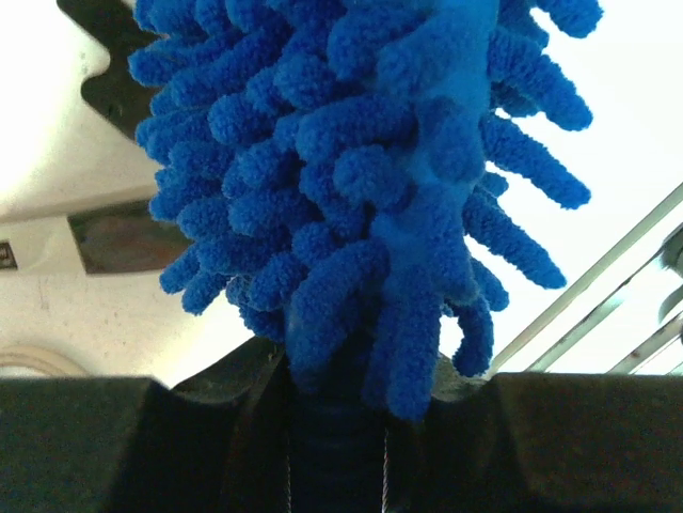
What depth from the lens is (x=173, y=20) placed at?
0.290 feet

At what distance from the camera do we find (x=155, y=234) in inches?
5.97

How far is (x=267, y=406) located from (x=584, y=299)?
0.177 m

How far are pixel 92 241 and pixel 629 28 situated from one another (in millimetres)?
223

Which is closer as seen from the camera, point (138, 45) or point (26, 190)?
point (138, 45)

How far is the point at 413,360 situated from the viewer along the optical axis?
0.235 ft

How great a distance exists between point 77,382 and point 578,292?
208mm

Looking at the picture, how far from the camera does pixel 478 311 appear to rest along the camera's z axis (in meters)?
0.085

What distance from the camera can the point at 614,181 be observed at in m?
0.178

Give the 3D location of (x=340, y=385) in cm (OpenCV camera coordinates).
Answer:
(0.0, 2.6, 8.6)

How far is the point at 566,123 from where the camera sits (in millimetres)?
76

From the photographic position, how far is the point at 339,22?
2.69 inches

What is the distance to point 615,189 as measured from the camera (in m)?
0.179

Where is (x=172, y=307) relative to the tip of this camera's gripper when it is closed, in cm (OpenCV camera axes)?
(-8.9, 0.9, 7.3)

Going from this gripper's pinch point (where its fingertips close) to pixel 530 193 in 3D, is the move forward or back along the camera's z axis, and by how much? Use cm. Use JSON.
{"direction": "forward", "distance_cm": 3.5}

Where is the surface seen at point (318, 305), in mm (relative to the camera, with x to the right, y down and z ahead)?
(-4, 9, 75)

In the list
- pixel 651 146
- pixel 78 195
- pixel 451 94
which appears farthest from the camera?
pixel 78 195

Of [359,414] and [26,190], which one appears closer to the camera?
[359,414]

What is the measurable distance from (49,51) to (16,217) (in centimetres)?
8.7

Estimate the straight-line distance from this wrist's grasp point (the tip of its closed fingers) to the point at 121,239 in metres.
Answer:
0.084

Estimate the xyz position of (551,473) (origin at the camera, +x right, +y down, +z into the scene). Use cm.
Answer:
(1.7, 1.8, 3.3)

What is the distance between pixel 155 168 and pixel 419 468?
0.187m

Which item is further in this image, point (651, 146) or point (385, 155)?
point (651, 146)

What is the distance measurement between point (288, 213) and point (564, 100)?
5.3 cm

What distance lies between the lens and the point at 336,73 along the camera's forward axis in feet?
0.231

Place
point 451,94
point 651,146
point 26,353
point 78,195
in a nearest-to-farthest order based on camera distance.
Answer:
1. point 451,94
2. point 651,146
3. point 78,195
4. point 26,353

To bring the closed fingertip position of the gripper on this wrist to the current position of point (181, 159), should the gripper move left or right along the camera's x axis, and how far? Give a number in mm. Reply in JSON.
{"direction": "left", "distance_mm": 31}
